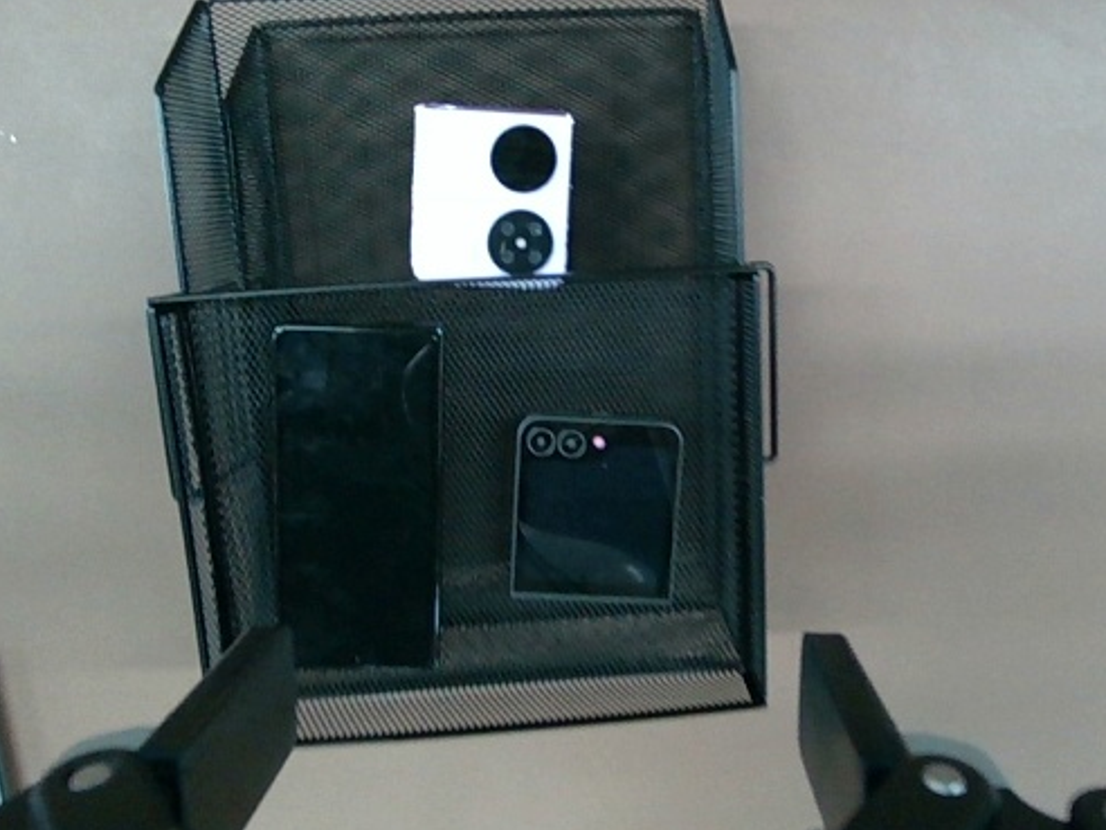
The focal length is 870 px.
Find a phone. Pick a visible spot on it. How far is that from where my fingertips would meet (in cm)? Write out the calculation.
Where the fingertips would meet: at (555, 655), depth ≈ 16.4 cm
Phone: at (360, 390), depth ≈ 36.6 cm
Forward = object depth - fingertip depth = 36.6 - 16.4 = 20.2 cm
Right of the fingertips ≈ -9.5 cm
Down from the fingertips ≈ -3.8 cm
Distance = sqrt(forward^2 + right^2 + down^2) = sqrt(20.2^2 + (-9.5)^2 + (-3.8)^2) = 22.6 cm
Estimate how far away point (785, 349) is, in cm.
52.1
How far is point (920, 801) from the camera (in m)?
0.101
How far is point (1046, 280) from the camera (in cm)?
52.4
